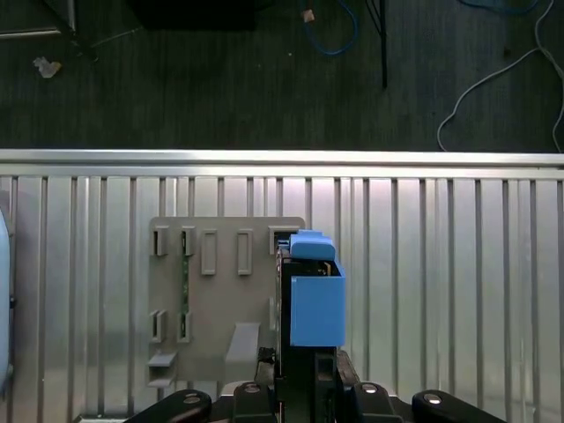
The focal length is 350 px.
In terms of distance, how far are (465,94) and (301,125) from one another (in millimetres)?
661

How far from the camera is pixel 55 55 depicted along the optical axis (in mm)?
1297

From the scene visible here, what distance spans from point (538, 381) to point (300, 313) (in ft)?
1.77

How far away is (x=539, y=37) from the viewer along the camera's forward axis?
1.38m

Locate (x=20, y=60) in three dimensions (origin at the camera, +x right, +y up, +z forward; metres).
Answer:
(-0.980, 0.583, 1.291)

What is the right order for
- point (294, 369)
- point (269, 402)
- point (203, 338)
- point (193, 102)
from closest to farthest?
point (269, 402) < point (294, 369) < point (203, 338) < point (193, 102)

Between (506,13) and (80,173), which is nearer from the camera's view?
(80,173)

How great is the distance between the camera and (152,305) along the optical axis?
18.07 inches

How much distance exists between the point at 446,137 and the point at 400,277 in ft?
3.48

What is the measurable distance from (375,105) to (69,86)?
116.3cm

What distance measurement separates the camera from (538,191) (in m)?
0.49

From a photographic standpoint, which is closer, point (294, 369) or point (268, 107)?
point (294, 369)

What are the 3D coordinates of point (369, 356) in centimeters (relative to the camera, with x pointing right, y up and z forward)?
(12.0, -19.2, 47.5)

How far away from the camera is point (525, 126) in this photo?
136.1cm

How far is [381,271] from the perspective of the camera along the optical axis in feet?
1.57

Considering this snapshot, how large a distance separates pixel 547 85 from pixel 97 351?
5.698 feet

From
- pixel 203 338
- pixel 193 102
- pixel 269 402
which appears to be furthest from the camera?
pixel 193 102

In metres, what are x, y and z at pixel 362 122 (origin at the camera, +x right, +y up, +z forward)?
(0.307, 0.356, 1.332)

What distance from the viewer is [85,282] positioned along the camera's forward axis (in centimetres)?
46.3

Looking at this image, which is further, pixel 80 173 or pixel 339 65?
pixel 339 65

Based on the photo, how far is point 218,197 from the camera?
18.70 inches

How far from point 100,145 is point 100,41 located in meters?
0.40

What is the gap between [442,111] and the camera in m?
1.35
